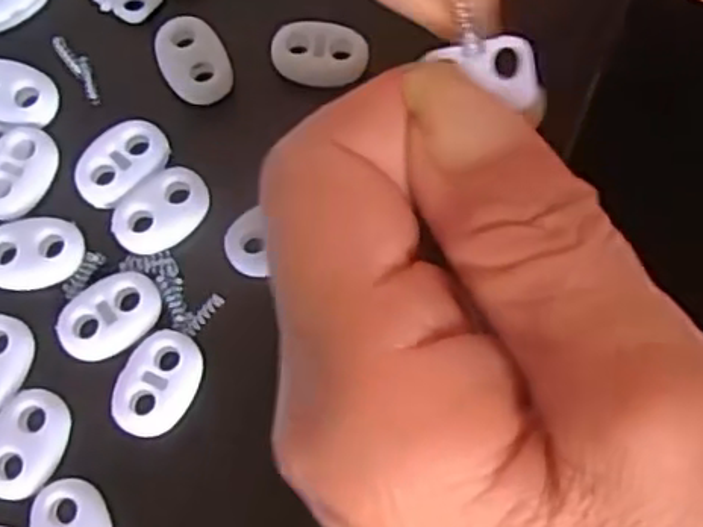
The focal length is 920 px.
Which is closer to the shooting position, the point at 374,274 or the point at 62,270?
the point at 374,274

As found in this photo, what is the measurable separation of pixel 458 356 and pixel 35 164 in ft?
0.414

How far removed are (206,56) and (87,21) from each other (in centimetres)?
3.2

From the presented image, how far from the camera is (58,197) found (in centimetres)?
20.8

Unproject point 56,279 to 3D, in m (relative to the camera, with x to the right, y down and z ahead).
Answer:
(-0.065, 0.003, 0.202)

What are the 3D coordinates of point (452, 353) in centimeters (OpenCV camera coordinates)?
(1.3, 1.2, 12.1)

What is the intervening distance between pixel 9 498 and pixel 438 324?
10.9 centimetres

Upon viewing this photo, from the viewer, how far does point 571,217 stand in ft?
0.416

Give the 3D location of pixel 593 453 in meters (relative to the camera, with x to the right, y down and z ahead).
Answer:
(0.030, 0.023, 0.112)

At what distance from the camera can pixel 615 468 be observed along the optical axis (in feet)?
0.366

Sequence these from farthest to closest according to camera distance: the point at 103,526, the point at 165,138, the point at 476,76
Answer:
1. the point at 165,138
2. the point at 103,526
3. the point at 476,76

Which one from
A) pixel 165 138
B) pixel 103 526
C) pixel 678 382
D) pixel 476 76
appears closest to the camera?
pixel 678 382

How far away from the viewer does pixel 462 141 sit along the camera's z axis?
0.137 m

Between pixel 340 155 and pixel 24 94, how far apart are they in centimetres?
11.3

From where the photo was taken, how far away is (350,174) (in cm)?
13.1

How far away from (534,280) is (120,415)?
10.3 cm

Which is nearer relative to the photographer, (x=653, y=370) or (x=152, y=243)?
(x=653, y=370)

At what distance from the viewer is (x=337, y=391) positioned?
0.119m

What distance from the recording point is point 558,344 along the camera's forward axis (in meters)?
0.120

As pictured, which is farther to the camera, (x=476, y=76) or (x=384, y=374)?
(x=476, y=76)

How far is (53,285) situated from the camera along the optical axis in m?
0.202

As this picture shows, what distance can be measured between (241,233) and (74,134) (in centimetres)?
4.8

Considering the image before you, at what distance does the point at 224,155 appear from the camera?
212mm
